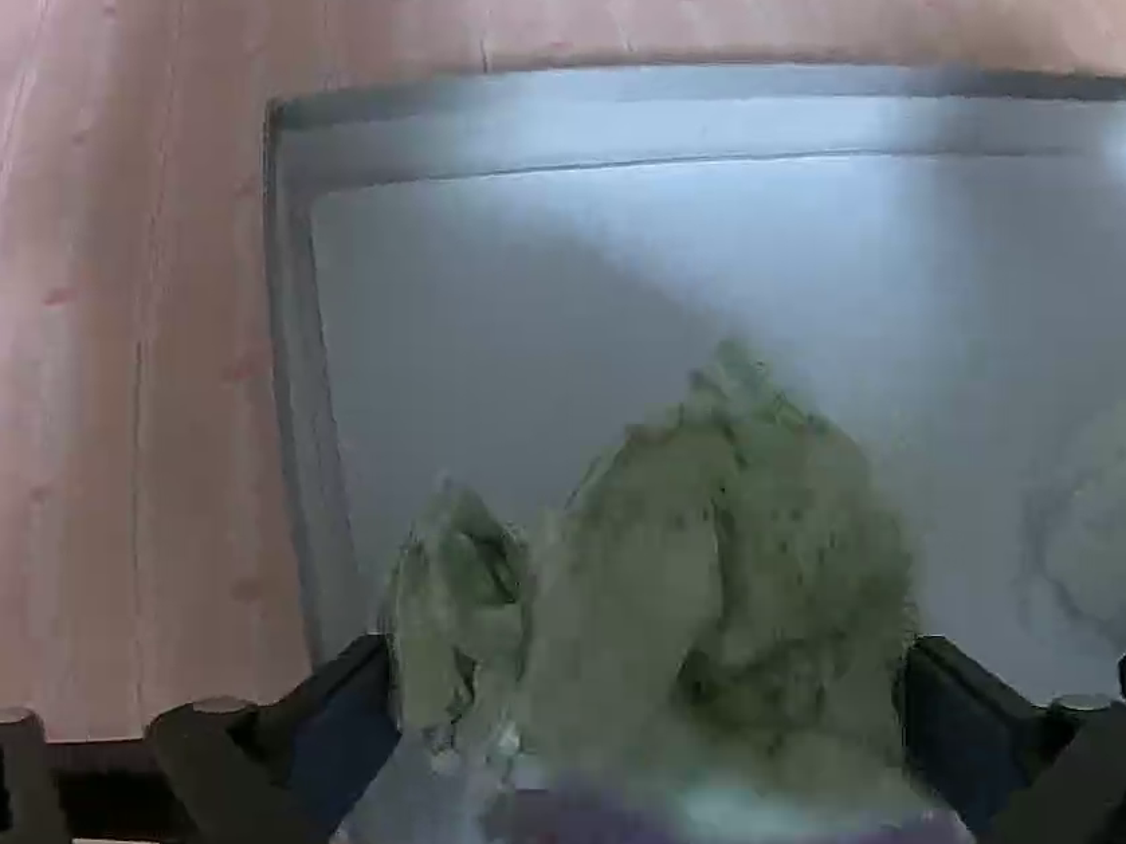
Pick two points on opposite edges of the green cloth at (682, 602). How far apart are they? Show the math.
Actual span: about 6.9 cm
Edge pixels: (388, 623), (910, 586)
Span in pixels = sqrt((910 - 388)^2 + (623 - 586)^2) = 523 px
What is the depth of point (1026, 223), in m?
0.269
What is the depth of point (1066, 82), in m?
0.270
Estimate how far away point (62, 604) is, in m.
0.168
